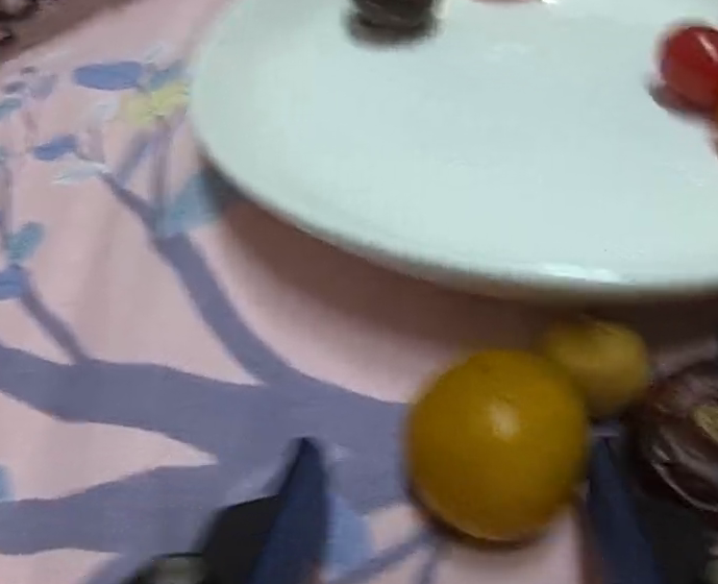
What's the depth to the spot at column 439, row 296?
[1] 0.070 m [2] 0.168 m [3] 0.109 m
2
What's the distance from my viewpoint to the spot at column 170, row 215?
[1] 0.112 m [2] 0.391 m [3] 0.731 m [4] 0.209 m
4
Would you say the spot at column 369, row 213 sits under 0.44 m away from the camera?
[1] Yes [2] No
1
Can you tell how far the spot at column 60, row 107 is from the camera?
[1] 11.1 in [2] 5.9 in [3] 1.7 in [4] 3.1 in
1
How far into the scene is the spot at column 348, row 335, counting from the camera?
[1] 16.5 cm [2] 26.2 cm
1
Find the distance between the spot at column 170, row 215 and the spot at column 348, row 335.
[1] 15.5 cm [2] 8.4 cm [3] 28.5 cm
2
